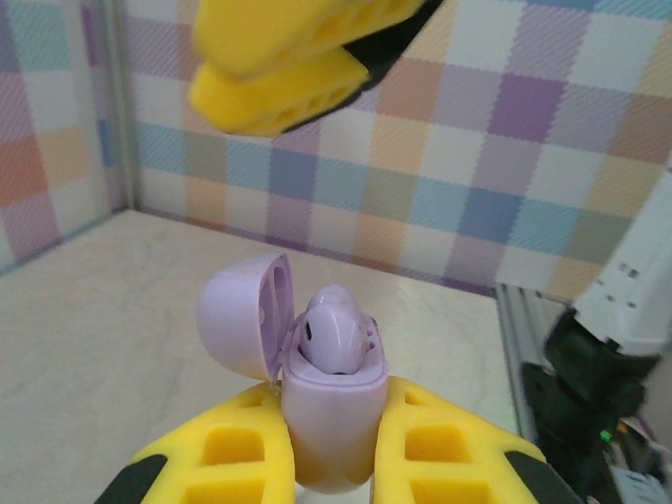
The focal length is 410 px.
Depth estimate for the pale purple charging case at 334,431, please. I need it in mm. 69 millimeters.
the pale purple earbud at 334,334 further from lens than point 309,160 No.
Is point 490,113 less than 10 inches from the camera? No.
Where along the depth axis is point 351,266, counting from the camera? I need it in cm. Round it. 73 centimeters.
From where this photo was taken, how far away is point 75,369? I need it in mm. 454 millimeters.
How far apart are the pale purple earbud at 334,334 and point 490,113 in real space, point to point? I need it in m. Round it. 0.65 meters.
